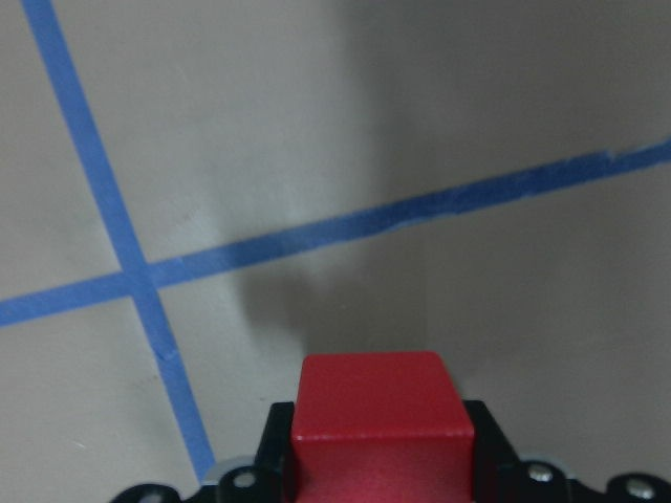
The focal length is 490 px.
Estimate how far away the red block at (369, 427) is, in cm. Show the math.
Actual size ≈ 4.7 cm
Opposite edges: (293, 427), (473, 427)
Apparent size = 473 − 293 = 180 px
Distance from the camera = focal length × actual size / apparent size = 490 × 4.7 / 180 = 12.8 cm
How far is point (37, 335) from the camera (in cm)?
18.8
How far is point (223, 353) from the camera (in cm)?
18.9
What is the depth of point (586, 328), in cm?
18.6
